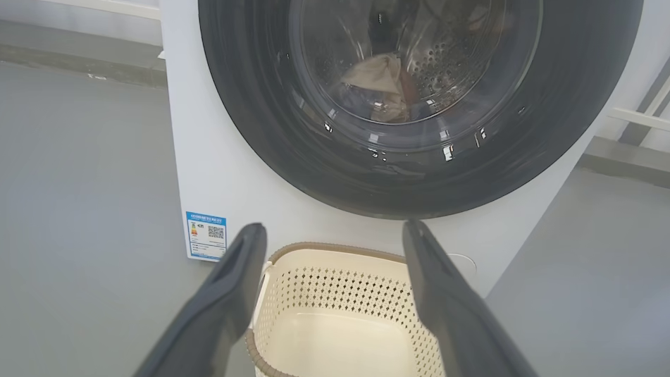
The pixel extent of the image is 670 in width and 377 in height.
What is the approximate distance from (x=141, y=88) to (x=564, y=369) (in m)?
1.301

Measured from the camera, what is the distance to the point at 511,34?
39.6 cm

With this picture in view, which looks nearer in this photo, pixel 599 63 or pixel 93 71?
pixel 599 63

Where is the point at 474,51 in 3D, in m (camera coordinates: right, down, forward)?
(0.185, -0.182, 0.443)

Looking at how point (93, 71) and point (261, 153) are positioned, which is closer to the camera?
point (261, 153)

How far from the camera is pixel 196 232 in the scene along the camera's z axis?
587 millimetres

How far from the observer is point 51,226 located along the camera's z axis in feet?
2.134

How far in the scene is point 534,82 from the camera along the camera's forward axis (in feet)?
1.289

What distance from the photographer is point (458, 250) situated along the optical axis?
1.921 ft

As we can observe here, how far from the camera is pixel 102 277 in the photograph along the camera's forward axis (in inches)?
23.10

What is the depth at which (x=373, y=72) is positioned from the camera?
0.532 meters

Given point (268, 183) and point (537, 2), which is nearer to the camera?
point (537, 2)

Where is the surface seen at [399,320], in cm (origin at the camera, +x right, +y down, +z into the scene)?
(10.9, 22.4, 59.5)

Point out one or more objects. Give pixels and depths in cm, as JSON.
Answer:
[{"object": "steel drum", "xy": [450, 58], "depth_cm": 47.1}]

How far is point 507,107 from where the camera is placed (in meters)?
0.421

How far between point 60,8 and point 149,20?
31.4cm

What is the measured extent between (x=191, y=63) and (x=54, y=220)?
0.483 m

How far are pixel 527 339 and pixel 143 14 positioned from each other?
1.330m
